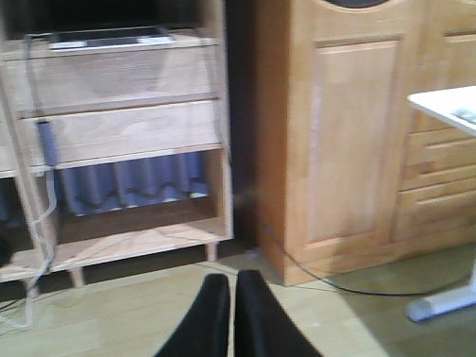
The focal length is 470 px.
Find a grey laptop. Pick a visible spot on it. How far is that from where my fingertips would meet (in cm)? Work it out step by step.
Where the fingertips would meet: pixel (234, 305), depth ~ 12.0 cm
Grey laptop: pixel (101, 41), depth ~ 122.0 cm
Ahead = object depth - fingertip depth = 122.0 - 12.0 = 110.0 cm
Right of the fingertips ~ -34.4 cm
Down from the fingertips ~ -41.6 cm
Total distance = sqrt(ahead**2 + right**2 + down**2) = sqrt(110.0**2 + (-34.4)**2 + (-41.6)**2) = 122.5 cm
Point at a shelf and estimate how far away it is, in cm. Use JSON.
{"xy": [120, 131], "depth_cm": 131.4}
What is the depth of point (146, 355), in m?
1.287
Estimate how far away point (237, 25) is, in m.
1.437
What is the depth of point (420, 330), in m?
1.350
